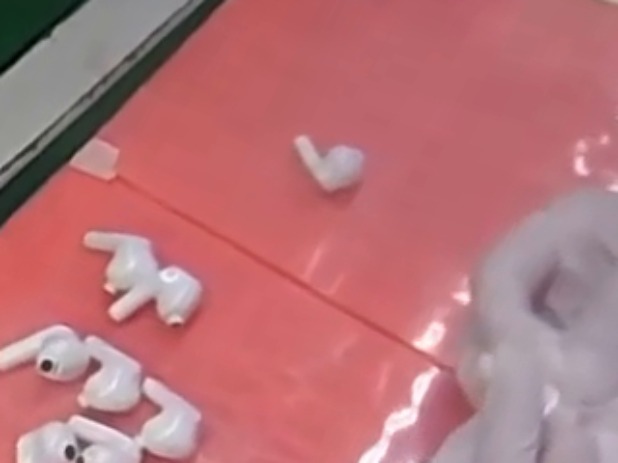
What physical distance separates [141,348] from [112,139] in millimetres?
94

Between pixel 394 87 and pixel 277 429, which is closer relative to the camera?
pixel 277 429

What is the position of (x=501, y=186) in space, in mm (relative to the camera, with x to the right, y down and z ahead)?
(73, -17, 474)

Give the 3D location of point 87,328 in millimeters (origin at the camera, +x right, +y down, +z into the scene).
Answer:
(-75, 33, 411)

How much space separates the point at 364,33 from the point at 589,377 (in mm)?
210

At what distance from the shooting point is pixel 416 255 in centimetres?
45.0

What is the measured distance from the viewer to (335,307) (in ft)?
1.40

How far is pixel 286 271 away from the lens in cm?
43.7

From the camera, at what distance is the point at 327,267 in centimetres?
43.8

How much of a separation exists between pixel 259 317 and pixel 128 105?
4.33 inches

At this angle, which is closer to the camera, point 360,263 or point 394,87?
point 360,263

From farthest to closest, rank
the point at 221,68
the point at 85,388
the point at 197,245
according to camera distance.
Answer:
1. the point at 221,68
2. the point at 197,245
3. the point at 85,388

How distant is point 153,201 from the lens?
449mm

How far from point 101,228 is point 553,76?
0.20m

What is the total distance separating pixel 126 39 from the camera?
50.5cm

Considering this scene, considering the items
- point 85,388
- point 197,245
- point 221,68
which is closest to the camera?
point 85,388

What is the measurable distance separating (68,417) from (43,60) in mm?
171

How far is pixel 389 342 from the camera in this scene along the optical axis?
1.376ft

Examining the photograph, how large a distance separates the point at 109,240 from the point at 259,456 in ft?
0.31

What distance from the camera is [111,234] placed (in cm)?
43.1

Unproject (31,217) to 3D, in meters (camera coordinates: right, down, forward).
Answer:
(-0.101, -0.005, 0.442)

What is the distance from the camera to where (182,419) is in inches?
15.16

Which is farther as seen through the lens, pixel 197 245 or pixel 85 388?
pixel 197 245
